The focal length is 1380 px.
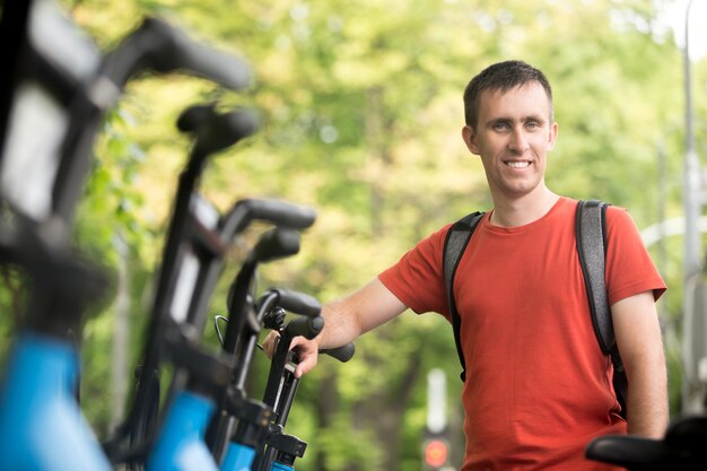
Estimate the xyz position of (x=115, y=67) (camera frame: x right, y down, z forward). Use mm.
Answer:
(-319, -226, 1847)

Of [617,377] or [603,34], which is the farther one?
[603,34]

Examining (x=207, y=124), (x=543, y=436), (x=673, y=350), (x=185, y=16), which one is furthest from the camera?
(x=673, y=350)

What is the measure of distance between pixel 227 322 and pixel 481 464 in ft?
3.38

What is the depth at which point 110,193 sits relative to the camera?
9.27 meters

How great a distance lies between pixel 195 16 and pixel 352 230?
13.7 feet

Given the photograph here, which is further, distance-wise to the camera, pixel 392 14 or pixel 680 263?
pixel 680 263

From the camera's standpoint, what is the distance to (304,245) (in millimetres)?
21344

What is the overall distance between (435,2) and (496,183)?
18.5 meters

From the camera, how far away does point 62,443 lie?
1672 millimetres

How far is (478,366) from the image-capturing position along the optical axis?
361 cm

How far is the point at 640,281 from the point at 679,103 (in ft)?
71.8

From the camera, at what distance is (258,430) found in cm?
276

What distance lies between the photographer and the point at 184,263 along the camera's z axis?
2289 mm

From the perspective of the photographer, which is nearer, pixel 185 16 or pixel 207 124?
pixel 207 124

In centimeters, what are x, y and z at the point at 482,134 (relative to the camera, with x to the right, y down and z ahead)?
(36, -28, 387)

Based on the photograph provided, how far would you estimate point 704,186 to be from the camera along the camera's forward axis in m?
25.2

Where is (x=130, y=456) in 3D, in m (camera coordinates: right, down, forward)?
(-0.37, 0.37, 2.31)

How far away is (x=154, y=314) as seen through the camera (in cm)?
222

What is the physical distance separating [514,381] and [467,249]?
525 mm

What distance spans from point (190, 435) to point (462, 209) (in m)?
20.6

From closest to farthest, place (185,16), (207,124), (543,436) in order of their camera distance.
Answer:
1. (207,124)
2. (543,436)
3. (185,16)

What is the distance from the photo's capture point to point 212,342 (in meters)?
20.0
